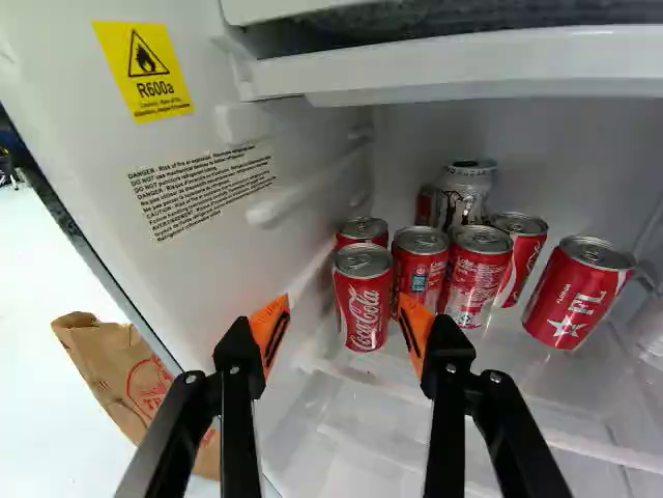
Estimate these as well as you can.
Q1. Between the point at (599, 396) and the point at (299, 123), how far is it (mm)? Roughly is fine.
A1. Just about 506 mm.

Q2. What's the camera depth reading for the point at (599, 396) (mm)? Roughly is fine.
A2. I'd say 329 mm.

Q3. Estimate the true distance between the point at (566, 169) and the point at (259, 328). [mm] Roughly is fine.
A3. It's about 410 mm.

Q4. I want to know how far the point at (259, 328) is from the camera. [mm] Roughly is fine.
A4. Its depth is about 148 mm.

